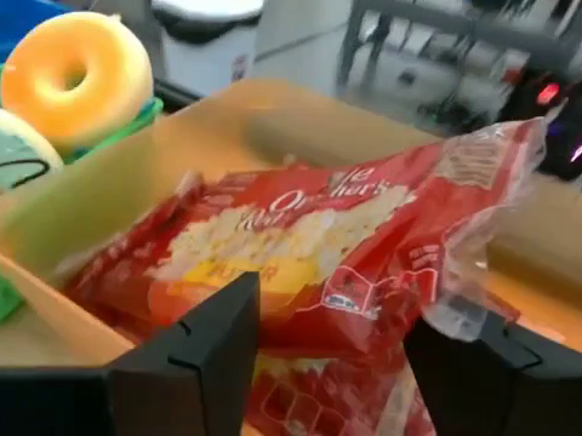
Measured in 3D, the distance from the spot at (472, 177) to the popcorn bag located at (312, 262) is 47 millimetres.
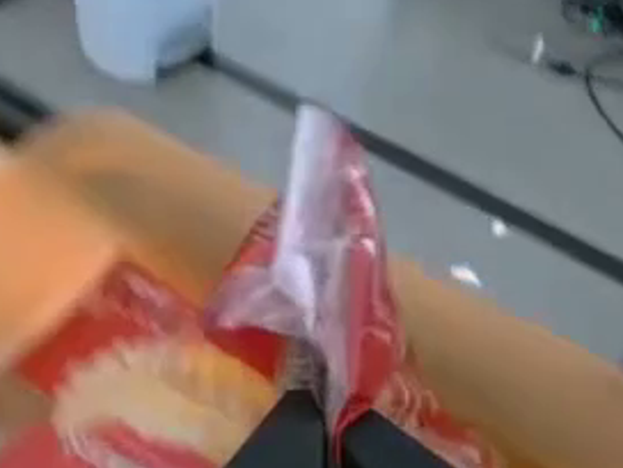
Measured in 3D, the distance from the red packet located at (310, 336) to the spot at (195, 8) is 1776 millimetres.
